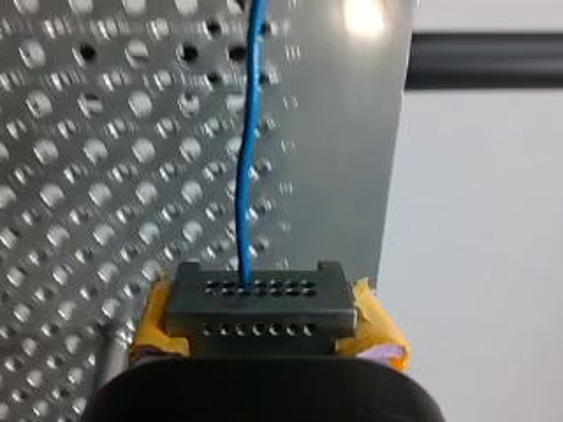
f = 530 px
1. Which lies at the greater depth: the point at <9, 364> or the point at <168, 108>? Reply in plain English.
Given the point at <9, 364> and the point at <168, 108>, the farther one from the lens is the point at <9, 364>.
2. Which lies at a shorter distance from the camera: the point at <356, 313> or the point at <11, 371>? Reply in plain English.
Depth-wise, of the point at <356, 313> and the point at <11, 371>, the nearer is the point at <356, 313>.
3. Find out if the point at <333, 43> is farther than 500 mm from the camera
nope
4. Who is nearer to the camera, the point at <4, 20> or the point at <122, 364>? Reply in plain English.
Weighing the point at <4, 20> against the point at <122, 364> for camera distance, the nearer is the point at <4, 20>.
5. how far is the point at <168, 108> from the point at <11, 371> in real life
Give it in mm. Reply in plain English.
The distance from the point at <11, 371> to the point at <168, 108> is 155 mm.
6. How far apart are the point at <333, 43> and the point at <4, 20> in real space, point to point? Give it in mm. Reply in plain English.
The distance of the point at <333, 43> from the point at <4, 20> is about 129 mm.
